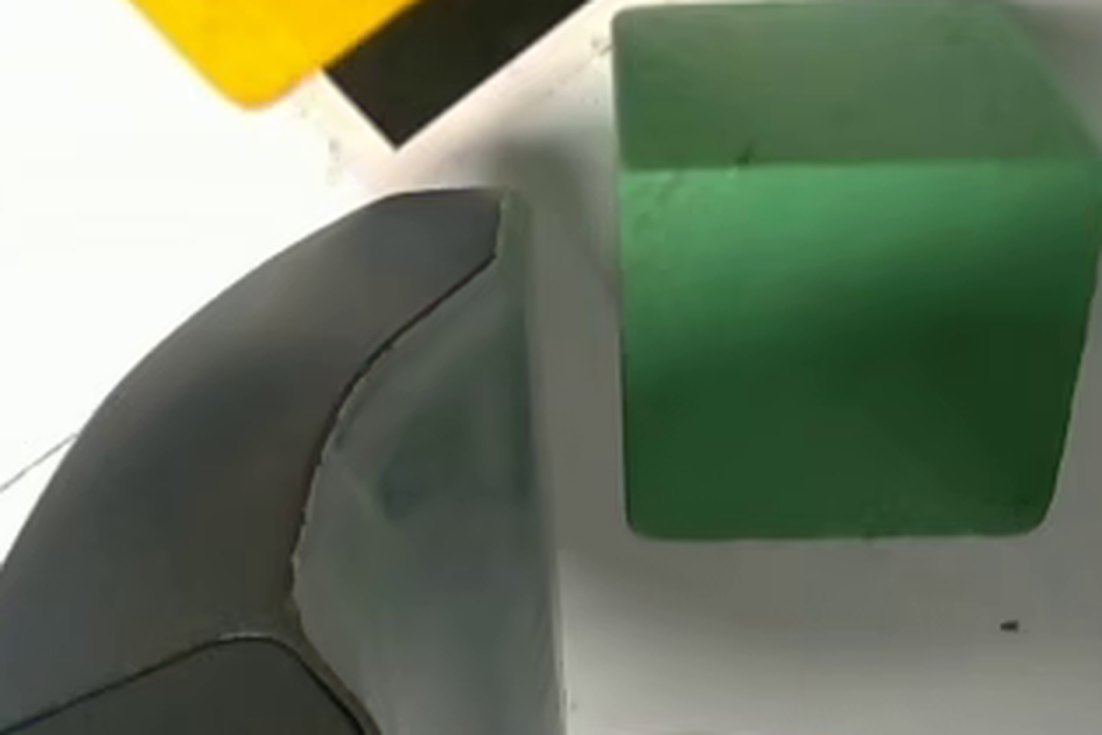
Planning a pinch grasp on the green block near x=862, y=183: how wide is it? A rough figure will do. -> 0.04 m
